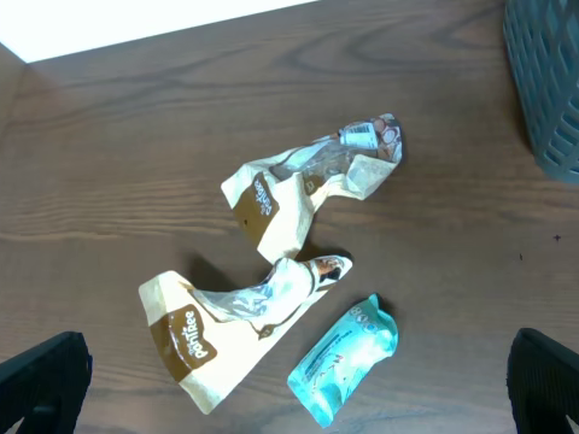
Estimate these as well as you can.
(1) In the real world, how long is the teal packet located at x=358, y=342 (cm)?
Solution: Looks like 11.2 cm.
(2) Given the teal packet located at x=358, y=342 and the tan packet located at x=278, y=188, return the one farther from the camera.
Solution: It would be the tan packet.
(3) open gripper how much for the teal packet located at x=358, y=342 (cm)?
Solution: Roughly 5.1 cm.
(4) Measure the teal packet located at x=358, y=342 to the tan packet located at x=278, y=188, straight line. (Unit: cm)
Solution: About 17.4 cm.
